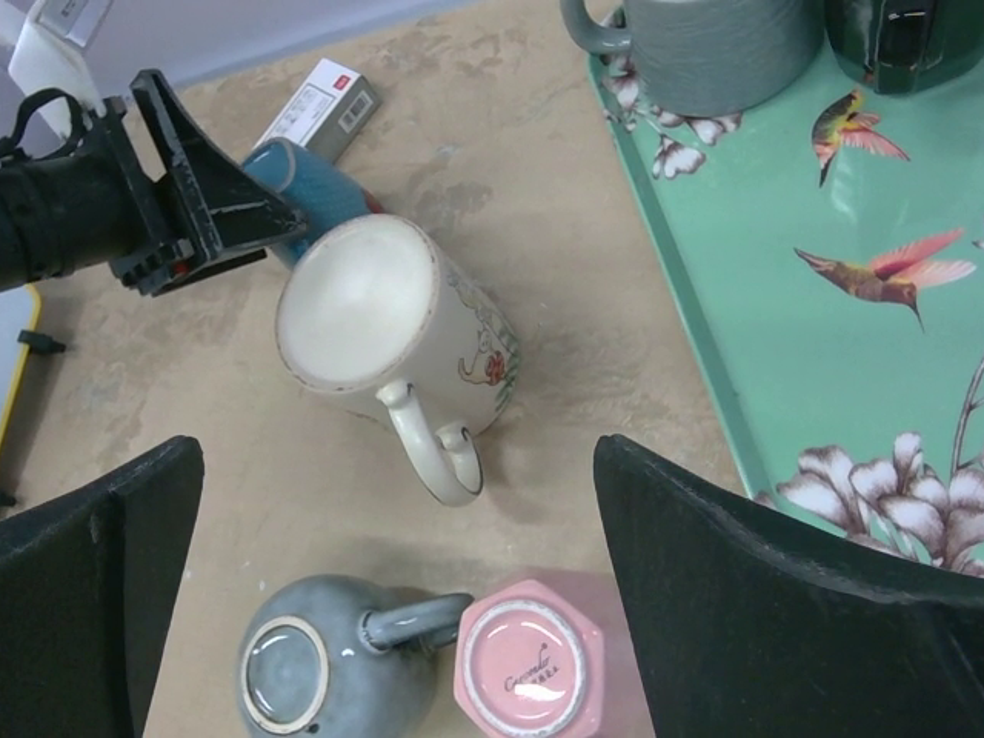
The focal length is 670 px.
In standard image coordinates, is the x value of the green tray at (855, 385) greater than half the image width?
yes
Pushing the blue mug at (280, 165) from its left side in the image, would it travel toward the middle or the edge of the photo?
the middle
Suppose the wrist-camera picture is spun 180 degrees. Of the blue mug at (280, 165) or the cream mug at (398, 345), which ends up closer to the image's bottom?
the blue mug
